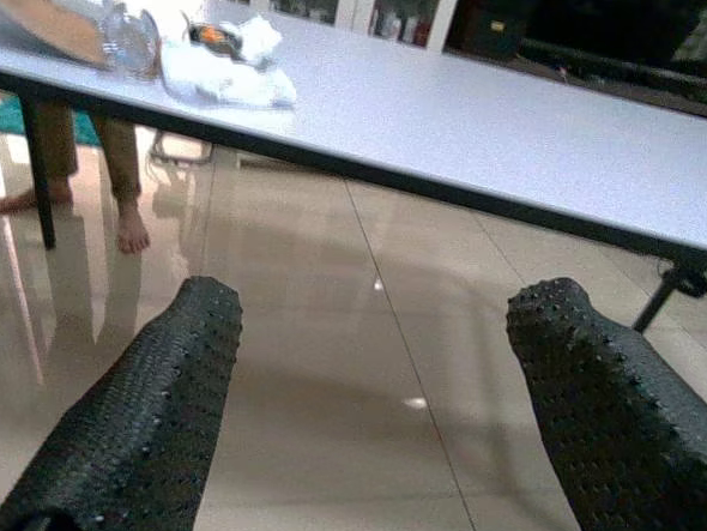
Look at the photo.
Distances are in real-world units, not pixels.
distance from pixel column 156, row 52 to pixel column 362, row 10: 1345 millimeters
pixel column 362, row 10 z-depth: 1597 millimeters
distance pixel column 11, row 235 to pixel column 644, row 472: 1540 millimeters
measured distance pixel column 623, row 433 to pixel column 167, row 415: 61 millimeters
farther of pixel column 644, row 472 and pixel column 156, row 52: pixel column 156, row 52
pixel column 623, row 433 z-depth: 67 millimeters
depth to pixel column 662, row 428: 63 millimeters
